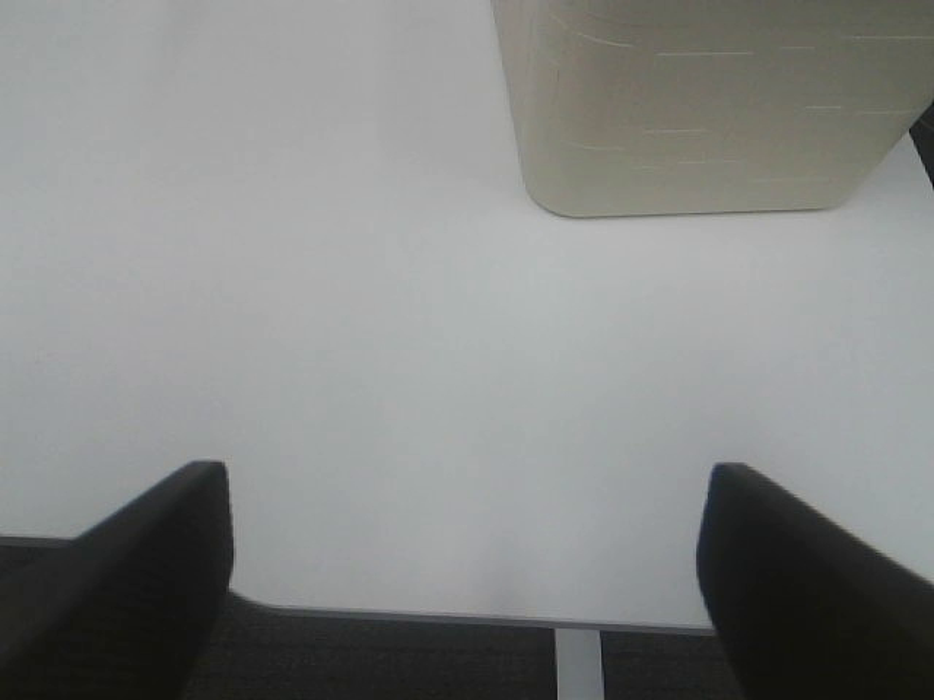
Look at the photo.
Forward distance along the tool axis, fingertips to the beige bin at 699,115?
About 28.3 cm along the axis.

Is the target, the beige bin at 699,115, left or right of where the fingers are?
Easy: right.

